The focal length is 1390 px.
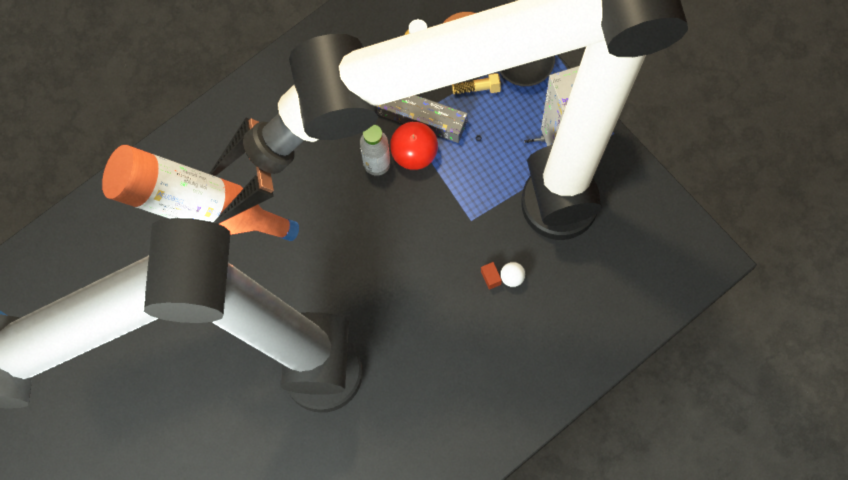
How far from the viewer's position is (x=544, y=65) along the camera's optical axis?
2.396 meters

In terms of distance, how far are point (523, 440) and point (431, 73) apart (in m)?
0.728

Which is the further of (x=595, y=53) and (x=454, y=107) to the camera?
(x=454, y=107)

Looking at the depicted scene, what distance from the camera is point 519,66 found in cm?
240.1

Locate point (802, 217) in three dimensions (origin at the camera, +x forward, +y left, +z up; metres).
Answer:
(3.272, -0.890, 0.053)

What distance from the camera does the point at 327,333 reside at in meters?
2.078

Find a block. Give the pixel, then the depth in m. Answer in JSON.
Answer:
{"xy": [491, 275], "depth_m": 2.267}

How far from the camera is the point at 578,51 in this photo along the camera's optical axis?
11.194ft

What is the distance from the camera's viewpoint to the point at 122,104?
339.4 cm

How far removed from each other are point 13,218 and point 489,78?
145.6 centimetres

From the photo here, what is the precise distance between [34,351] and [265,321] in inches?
11.71

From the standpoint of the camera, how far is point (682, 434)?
122.97 inches

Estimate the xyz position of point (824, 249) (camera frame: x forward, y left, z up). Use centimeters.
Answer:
(324.7, -93.4, -2.2)

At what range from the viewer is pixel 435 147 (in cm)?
230.8

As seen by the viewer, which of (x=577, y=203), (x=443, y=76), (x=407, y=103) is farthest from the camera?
(x=407, y=103)

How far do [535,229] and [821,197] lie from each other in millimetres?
1241

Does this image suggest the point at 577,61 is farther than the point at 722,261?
Yes

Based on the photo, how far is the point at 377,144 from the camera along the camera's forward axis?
2243 mm
